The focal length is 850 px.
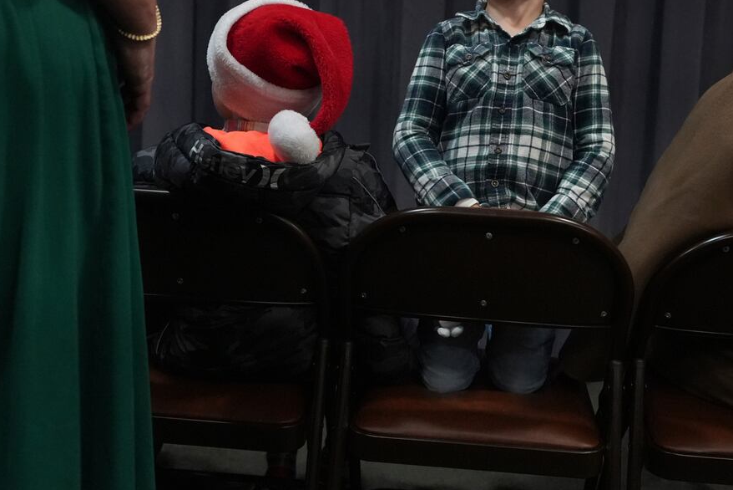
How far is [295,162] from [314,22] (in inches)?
11.7

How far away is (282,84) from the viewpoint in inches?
62.9

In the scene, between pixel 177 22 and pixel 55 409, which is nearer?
pixel 55 409

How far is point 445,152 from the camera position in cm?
237

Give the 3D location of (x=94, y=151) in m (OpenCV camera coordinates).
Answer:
(-0.26, -0.09, 0.84)

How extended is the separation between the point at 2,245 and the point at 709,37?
3.20 metres

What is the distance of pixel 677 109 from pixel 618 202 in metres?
0.44

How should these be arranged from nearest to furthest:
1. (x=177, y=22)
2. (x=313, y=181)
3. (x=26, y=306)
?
(x=26, y=306)
(x=313, y=181)
(x=177, y=22)

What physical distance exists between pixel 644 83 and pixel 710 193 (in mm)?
2032

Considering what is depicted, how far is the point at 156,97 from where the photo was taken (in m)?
3.59

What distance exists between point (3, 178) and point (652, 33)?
3.10m

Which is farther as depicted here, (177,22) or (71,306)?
(177,22)

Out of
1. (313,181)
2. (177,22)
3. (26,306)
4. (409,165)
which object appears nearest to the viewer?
(26,306)

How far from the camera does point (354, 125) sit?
3.53m

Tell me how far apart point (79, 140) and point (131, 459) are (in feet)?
1.08

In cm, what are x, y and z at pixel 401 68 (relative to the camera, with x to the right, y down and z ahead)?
(15, -72, 344)

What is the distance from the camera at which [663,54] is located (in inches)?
131

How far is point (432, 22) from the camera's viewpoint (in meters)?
3.41

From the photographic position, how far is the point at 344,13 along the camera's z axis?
137 inches

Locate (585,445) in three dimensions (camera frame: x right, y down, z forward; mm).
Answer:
(368, 334, 1412)

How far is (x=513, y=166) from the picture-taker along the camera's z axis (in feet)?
7.48

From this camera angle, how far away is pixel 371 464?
247 centimetres

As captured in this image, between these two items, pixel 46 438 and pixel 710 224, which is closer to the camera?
pixel 46 438
